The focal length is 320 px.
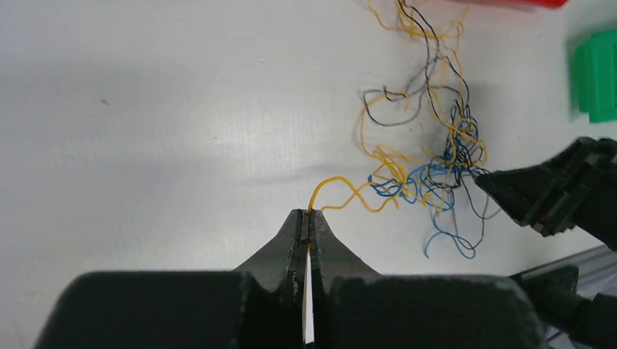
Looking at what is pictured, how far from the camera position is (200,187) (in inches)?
11.06

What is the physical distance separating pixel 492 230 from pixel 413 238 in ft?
0.458

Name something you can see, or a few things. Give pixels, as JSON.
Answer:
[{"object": "yellow strand", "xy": [337, 179]}]

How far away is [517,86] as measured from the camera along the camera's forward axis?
415mm

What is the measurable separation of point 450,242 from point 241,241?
0.271 m

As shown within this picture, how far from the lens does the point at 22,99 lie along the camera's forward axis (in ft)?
0.737

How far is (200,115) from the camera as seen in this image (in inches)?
10.71

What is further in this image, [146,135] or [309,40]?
[309,40]

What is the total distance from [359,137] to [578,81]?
0.370 m

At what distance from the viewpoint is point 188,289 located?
0.033 meters

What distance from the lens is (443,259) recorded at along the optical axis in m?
0.411

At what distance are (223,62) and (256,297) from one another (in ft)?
0.884

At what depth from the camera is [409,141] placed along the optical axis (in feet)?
1.182

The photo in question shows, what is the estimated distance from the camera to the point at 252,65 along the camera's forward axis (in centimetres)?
28.2

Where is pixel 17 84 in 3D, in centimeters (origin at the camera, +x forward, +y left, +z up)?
(22.3, 21.0, 6.6)

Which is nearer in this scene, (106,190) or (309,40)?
(106,190)

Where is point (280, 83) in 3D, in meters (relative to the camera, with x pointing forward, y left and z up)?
(0.294, 0.030, 0.087)

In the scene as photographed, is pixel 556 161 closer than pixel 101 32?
No
